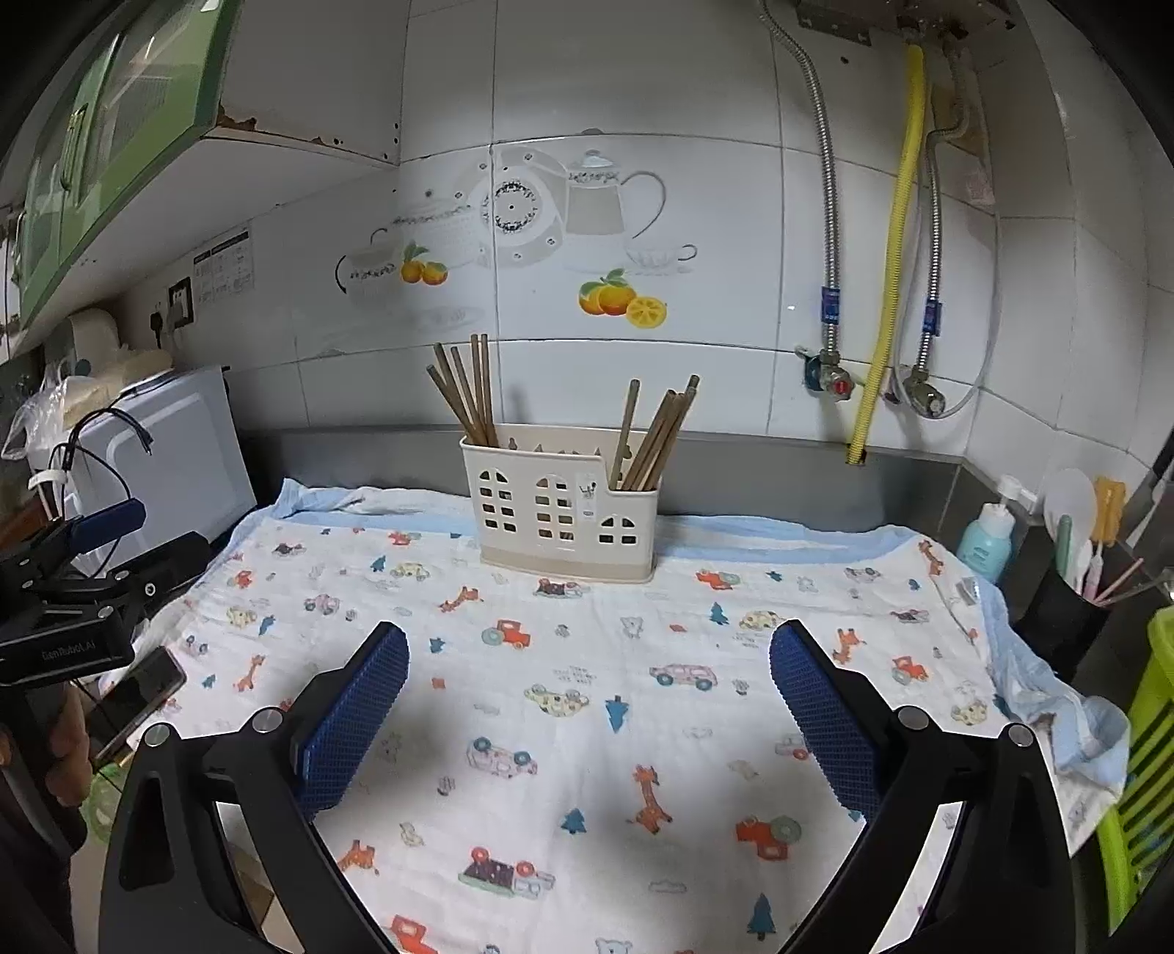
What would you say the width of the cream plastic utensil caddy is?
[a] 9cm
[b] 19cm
b
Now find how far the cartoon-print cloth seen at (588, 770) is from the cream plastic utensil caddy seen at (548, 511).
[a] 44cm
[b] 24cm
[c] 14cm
b
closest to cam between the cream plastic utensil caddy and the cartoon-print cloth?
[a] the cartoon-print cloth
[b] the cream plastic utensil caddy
a
